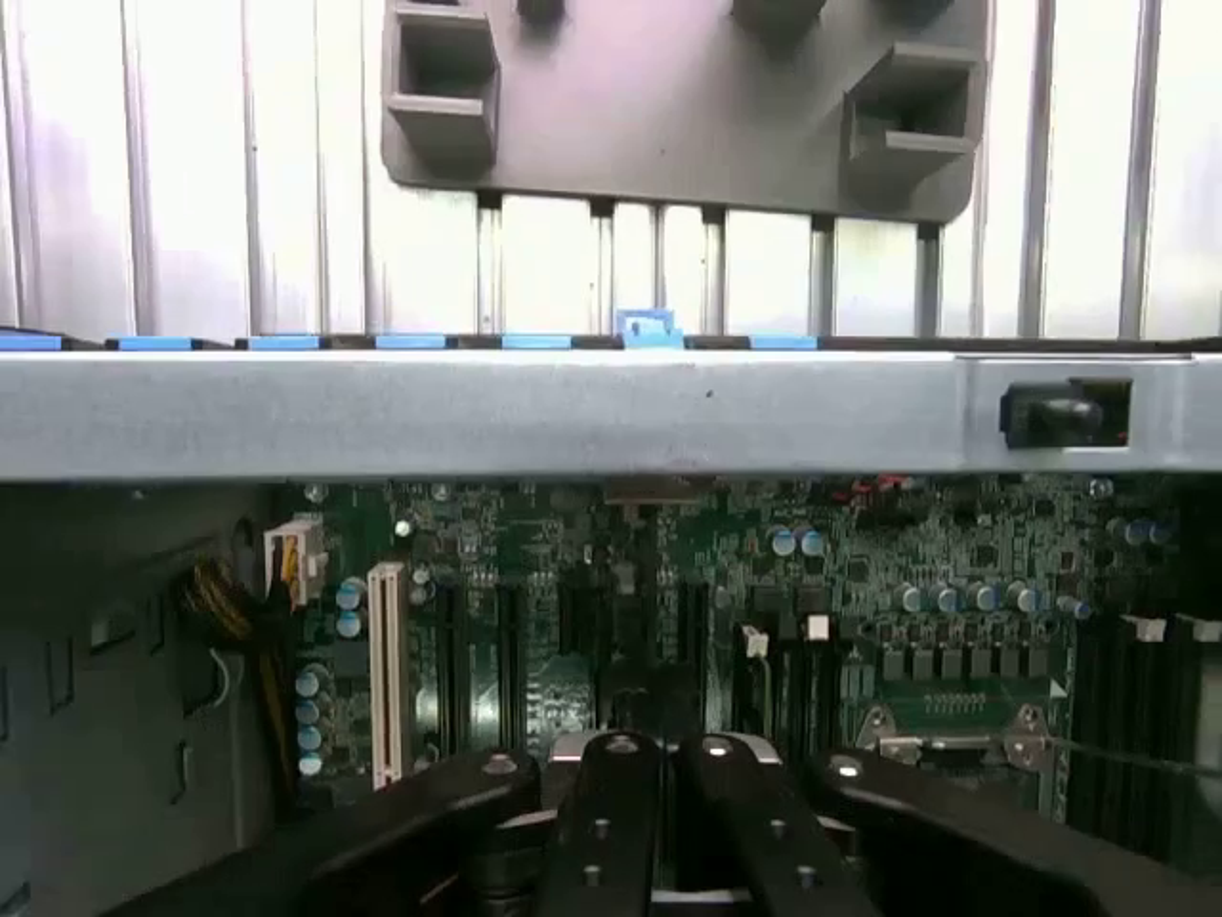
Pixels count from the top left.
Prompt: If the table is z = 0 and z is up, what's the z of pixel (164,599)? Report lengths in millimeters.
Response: about 80 millimeters

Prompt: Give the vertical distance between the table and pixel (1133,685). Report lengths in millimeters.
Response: about 22 millimeters

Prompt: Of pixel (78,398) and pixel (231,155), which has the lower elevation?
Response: pixel (231,155)

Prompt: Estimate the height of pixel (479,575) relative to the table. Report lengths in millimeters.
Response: about 18 millimeters

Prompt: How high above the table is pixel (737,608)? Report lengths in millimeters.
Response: about 19 millimeters

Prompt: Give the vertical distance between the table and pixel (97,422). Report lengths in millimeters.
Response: about 169 millimeters

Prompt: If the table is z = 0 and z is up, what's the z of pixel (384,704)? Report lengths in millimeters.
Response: about 28 millimeters

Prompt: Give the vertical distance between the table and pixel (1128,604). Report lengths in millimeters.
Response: about 21 millimeters

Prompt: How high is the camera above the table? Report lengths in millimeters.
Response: about 271 millimeters

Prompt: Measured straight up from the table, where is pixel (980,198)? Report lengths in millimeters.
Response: about 0 millimeters

